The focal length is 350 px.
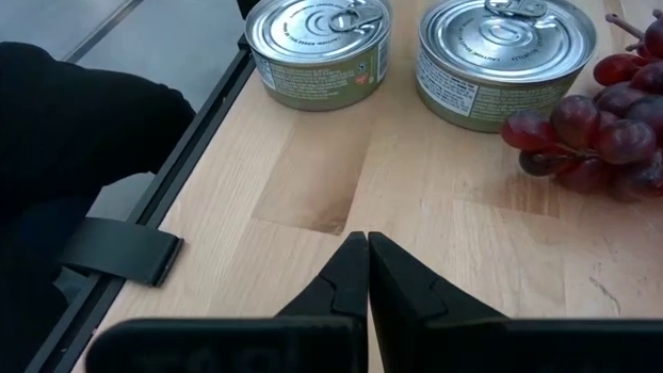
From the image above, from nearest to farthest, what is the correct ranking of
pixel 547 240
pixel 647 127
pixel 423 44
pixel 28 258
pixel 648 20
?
1. pixel 647 127
2. pixel 547 240
3. pixel 423 44
4. pixel 648 20
5. pixel 28 258

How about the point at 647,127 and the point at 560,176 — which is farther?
the point at 560,176

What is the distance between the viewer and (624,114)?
0.465 feet

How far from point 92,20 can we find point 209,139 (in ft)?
7.165

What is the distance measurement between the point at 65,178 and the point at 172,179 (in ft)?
1.796

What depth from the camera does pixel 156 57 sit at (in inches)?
62.99

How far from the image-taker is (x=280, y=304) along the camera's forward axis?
14.7cm

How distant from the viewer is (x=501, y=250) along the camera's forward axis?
150mm

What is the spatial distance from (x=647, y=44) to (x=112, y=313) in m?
0.282

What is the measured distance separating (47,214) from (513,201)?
0.738 metres

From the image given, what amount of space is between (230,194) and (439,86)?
0.401 feet

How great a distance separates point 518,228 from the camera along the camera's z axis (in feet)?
0.507

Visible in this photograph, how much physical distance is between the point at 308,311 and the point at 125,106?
690mm

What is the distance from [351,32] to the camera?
194mm

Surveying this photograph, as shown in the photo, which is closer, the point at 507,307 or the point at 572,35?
the point at 507,307

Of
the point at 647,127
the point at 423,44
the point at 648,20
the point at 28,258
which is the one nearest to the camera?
the point at 647,127

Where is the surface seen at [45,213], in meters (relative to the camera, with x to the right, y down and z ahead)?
(-0.505, 0.048, 0.608)

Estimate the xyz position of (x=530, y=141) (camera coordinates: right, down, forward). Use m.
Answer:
(0.084, -0.019, 0.147)

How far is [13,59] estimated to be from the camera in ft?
1.879

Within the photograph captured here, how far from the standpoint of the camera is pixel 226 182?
18.6 centimetres

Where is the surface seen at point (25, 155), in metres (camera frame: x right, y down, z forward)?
(-0.486, -0.050, 0.547)

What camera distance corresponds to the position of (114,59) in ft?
5.301

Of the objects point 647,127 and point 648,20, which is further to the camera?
point 648,20
